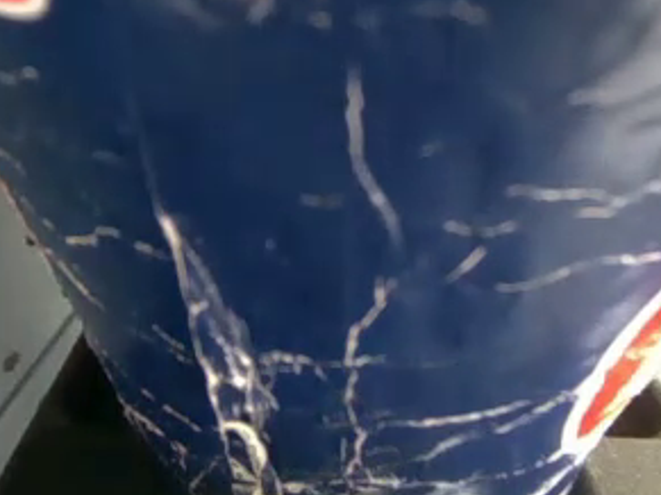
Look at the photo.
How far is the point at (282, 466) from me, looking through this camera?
6.4 centimeters

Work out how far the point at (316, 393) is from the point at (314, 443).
0.8 centimeters

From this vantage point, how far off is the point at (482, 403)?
5.7 centimeters

